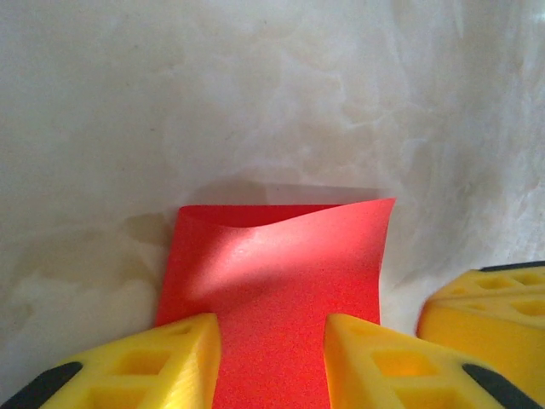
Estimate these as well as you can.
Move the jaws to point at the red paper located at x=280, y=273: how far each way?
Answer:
0.3 cm right and 0.7 cm up
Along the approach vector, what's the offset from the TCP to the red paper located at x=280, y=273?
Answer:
1.7 cm
